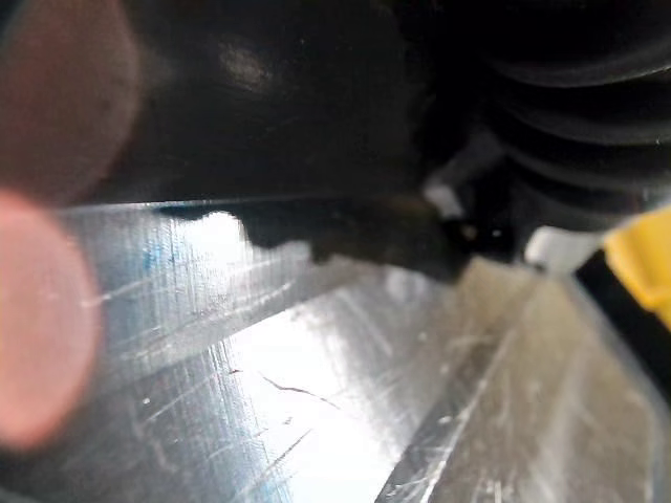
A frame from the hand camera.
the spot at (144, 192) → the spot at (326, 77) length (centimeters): 4.8
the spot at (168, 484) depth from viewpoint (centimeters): 6.1
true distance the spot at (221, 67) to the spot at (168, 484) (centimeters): 8.3
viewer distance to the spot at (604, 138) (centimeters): 5.4
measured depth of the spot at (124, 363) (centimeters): 6.4
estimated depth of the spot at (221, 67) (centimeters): 6.4
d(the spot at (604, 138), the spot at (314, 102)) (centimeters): 5.8
